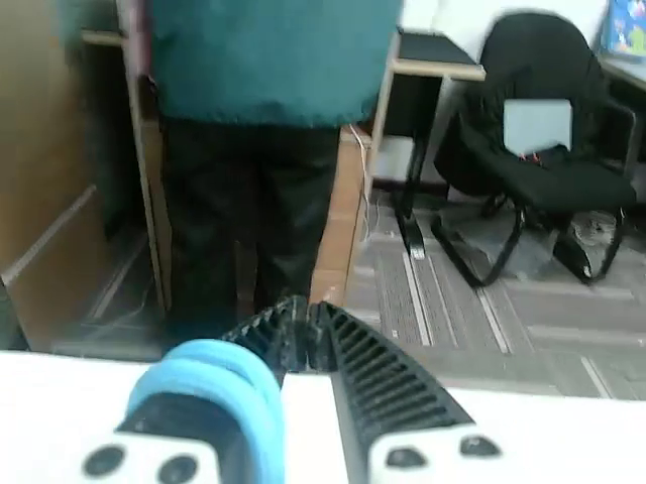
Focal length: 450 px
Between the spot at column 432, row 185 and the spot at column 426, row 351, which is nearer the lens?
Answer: The spot at column 426, row 351
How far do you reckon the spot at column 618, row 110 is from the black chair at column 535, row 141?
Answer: 0.9 ft
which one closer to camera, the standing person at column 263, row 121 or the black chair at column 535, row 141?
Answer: The standing person
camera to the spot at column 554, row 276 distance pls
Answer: 5.7 ft
